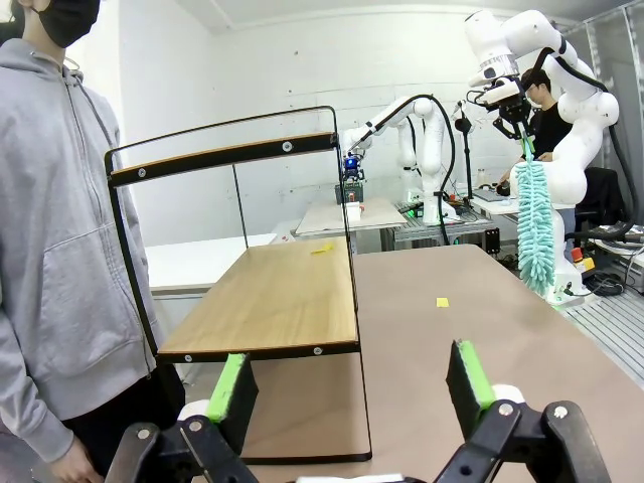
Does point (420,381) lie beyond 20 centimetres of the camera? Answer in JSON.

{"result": true}

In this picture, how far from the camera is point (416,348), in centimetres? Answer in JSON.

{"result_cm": 57.2}

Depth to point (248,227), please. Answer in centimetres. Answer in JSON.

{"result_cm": 364.2}

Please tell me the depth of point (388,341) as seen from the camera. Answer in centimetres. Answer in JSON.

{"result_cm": 60.8}

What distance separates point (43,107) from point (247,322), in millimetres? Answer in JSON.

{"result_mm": 462}

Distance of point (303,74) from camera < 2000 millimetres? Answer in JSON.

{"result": false}

